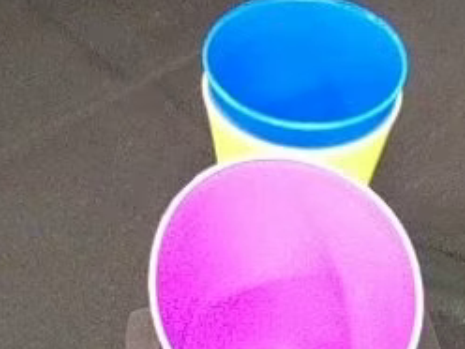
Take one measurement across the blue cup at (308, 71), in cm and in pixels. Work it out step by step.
True size ~ 6.4 cm
Opposite edges: (204, 58), (403, 83)
Apparent size = sqrt((403 - 204)**2 + (83 - 58)**2) = 201 px
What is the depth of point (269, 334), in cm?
20.5
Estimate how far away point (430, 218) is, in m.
0.303
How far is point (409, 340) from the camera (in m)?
0.152
